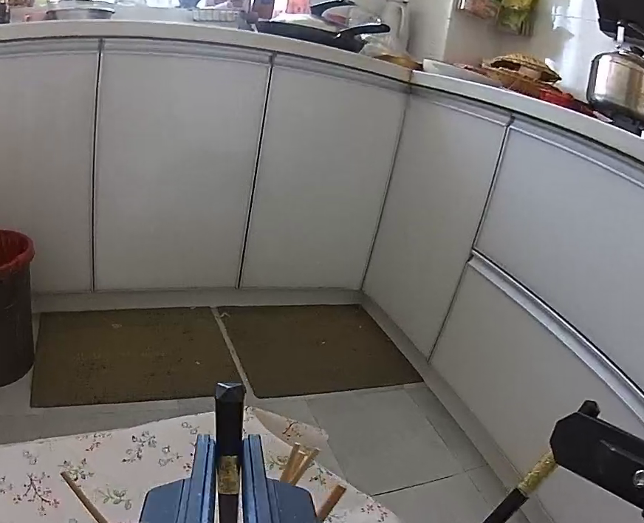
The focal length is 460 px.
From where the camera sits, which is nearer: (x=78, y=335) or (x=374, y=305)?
(x=78, y=335)

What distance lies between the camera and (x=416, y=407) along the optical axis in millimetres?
1110

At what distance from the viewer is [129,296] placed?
3.816ft

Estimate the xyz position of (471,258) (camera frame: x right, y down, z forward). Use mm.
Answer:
(351, -17, 1029)

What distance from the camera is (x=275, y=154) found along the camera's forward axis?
1.145 metres

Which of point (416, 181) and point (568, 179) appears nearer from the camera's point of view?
point (568, 179)

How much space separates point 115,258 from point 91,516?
824mm

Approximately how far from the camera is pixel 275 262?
1294 mm

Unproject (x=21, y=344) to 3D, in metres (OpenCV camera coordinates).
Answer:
(-0.653, 0.165, 0.827)

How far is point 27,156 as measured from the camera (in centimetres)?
87.6

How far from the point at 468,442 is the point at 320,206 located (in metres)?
0.734

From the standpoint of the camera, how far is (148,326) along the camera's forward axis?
3.746 feet

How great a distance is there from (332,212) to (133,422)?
77.4 centimetres

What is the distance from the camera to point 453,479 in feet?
2.969

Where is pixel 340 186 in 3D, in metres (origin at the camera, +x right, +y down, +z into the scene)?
(0.054, -0.209, 1.261)

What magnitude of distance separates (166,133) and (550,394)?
100.6 centimetres

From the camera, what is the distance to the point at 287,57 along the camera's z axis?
41.14 inches

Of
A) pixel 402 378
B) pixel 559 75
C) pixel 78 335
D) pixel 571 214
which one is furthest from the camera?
pixel 559 75

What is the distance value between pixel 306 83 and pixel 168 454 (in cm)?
92.9

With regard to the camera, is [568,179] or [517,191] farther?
[517,191]

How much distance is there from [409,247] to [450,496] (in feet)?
2.134

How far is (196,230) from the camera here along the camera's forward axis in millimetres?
1148

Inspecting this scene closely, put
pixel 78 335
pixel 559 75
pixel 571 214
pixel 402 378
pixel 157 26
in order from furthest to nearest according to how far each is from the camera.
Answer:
pixel 559 75
pixel 402 378
pixel 78 335
pixel 157 26
pixel 571 214
